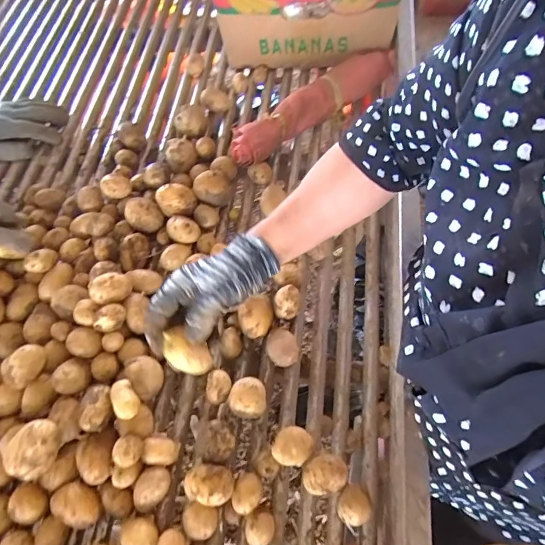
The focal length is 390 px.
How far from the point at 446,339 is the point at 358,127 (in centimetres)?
24.1

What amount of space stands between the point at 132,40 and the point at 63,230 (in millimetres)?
472

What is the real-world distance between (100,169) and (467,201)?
22.77 inches

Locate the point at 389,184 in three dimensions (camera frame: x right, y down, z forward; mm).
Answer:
(118, -88, 393)

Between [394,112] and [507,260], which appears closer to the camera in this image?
[507,260]

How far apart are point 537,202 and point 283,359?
0.316 meters

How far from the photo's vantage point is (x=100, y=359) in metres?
0.463

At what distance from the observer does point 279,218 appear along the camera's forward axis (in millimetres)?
403

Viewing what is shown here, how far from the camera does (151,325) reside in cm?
37.5

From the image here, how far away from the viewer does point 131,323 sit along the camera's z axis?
0.479 metres

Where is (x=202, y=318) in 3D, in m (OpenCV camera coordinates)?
(-0.065, 0.043, 0.364)

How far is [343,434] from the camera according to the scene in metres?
0.438

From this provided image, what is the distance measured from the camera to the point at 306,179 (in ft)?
1.338

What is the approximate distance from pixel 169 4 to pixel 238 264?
76.3cm

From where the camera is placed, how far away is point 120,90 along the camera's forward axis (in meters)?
0.731

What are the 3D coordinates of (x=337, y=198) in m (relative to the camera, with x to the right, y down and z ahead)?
(0.066, -0.076, 0.398)

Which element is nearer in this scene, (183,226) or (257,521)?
(257,521)

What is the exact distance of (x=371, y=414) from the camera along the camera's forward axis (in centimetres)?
44.7

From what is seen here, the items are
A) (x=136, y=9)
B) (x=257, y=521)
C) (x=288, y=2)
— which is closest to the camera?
(x=257, y=521)

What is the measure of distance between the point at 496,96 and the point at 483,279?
0.099m

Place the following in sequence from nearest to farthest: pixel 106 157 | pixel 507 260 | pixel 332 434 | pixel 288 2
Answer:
pixel 507 260
pixel 332 434
pixel 288 2
pixel 106 157

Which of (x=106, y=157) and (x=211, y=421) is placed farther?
(x=106, y=157)

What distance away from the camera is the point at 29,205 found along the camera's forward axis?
590 millimetres
